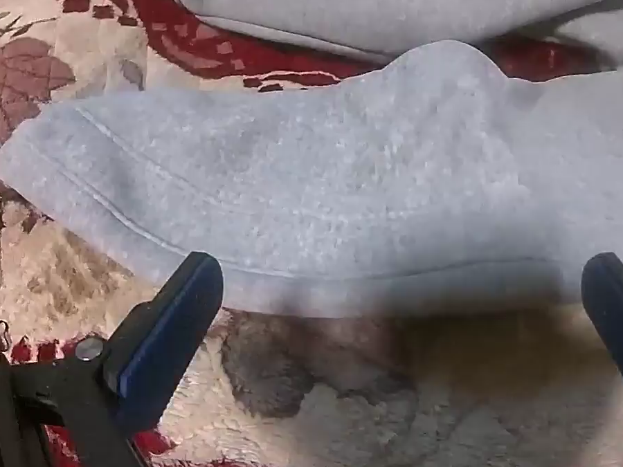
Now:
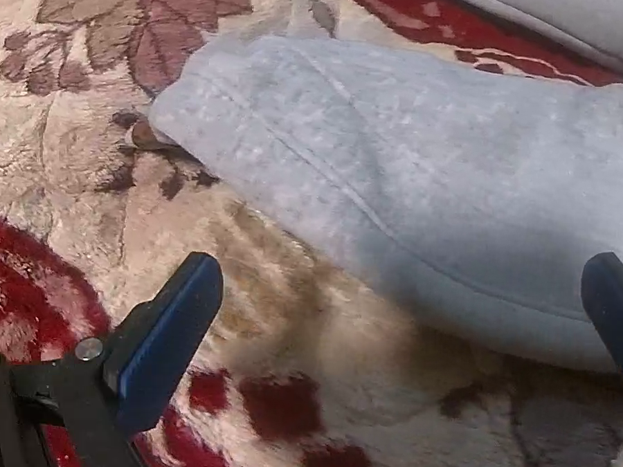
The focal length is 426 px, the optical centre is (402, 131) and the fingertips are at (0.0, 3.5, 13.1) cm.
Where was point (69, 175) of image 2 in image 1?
out of view
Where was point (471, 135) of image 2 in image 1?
[203, 146]
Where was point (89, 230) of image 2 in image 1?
out of view
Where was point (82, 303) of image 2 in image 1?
out of view
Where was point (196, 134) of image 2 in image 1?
[12, 175]
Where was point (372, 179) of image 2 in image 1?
[117, 188]
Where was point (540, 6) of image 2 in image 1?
[305, 24]
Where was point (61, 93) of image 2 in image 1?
out of view
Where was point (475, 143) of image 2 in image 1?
[207, 152]
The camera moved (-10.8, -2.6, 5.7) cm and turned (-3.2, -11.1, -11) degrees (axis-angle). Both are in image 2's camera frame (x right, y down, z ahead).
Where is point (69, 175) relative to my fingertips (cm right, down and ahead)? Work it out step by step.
Same point in image 1: out of view, so can't triangulate
Depth ≈ 17.6 cm
Right of the camera ≈ -17.9 cm
Down from the camera ≈ 2.4 cm
From the fingertips = (right, down, depth) − fingertips = (-17.9, 2.4, 17.6) − (0.0, 3.5, 13.1) = (-17.9, -1.1, 4.5) cm
Between the fingers? no
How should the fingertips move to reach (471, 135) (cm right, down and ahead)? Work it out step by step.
Same point in image 1: (203, 146)
Lens distortion: too large to triangulate
Depth ≈ 21.1 cm
Right of the camera = (x − centre x) × depth / focal length = (471 − 402) × 21.1 / 426 = 3.4 cm
Down from the camera = (y − centre y) × depth / focal length = (135 − 131) × 21.1 / 426 = 0.2 cm
From the fingertips = (right, down, depth) − fingertips = (3.4, 0.2, 21.1) − (0.0, 3.5, 13.1) = (3.4, -3.3, 8.0) cm
Between the fingers? no
